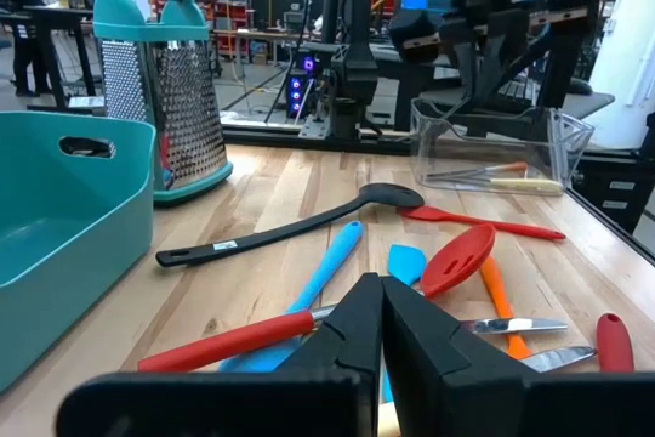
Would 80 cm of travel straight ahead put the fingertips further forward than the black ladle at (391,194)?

yes

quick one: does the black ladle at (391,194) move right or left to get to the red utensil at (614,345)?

right

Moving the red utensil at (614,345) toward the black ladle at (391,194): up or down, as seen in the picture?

up

